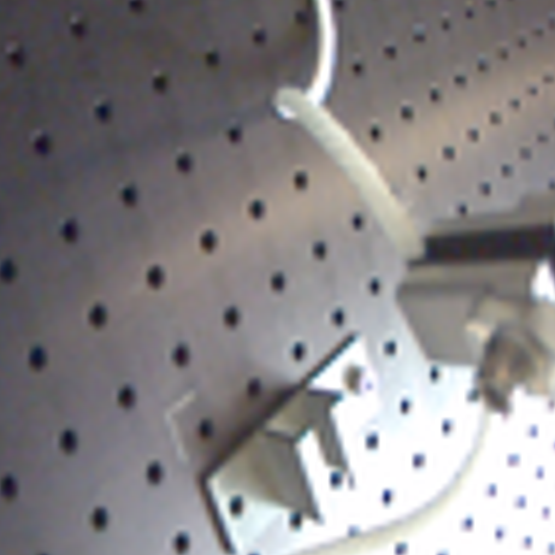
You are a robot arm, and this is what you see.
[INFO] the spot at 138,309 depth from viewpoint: 221 millimeters.
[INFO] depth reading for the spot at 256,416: 250 millimeters.
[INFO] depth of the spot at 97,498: 211 millimeters.
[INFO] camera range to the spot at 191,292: 234 millimeters.
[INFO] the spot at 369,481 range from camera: 286 millimeters.
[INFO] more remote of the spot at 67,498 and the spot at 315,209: The spot at 315,209.
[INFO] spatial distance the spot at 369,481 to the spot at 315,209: 100 millimeters.
